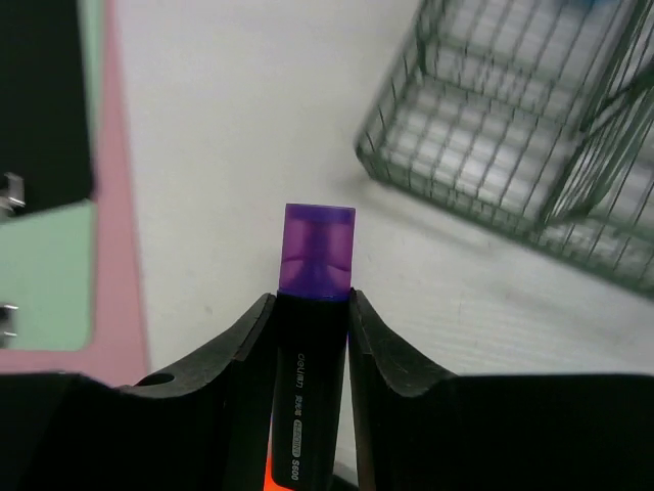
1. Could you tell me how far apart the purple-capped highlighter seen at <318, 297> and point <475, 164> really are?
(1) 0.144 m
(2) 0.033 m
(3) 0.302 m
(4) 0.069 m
1
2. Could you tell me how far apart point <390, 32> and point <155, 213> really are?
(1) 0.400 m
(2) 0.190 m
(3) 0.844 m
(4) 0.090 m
2
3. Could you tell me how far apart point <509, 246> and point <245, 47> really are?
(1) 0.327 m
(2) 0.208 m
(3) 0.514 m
2
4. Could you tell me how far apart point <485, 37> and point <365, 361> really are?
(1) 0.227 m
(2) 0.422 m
1
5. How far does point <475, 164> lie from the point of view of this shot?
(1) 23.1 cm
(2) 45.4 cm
1
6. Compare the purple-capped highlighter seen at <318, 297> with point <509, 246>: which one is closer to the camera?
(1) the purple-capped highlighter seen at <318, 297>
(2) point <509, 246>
1
